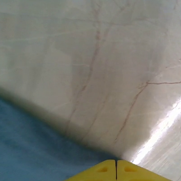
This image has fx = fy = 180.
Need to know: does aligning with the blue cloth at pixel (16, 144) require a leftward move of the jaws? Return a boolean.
true
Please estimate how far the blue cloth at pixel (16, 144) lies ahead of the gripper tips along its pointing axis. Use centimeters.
1.0 cm
